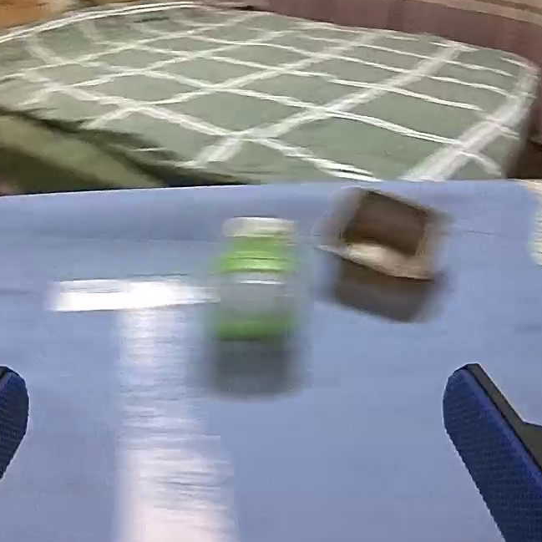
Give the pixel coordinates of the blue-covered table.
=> (318, 519)
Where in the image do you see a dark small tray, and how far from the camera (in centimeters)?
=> (385, 245), 33.8 cm
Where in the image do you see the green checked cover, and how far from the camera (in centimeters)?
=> (235, 93), 129.7 cm
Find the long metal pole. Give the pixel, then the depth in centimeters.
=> can't see any long metal pole
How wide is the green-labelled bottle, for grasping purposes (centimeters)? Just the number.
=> 3.9
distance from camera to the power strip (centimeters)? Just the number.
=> not in view
